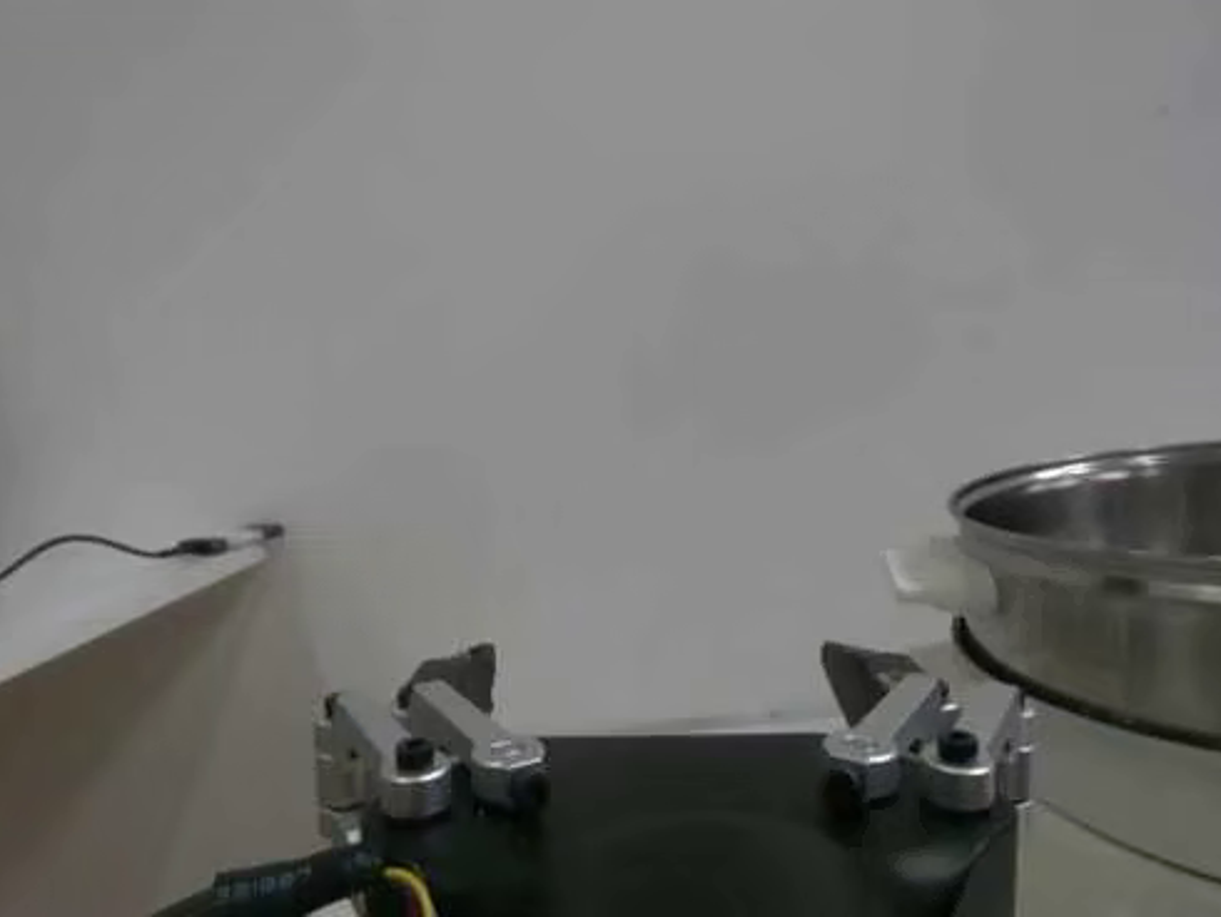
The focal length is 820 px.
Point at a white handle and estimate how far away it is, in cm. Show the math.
Pixel: (940, 576)
Endpoints: (894, 588), (984, 570)
Apparent size = sqrt((984 - 894)**2 + (588 - 570)**2) = 92 px
True size ~ 4.3 cm
Distance = focal length * true size / apparent size = 820 * 4.3 / 92 = 38.3 cm
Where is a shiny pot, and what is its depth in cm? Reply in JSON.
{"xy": [1172, 584], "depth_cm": 29.9}
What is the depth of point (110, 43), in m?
0.685
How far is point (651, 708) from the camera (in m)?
0.716
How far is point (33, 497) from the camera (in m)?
0.731
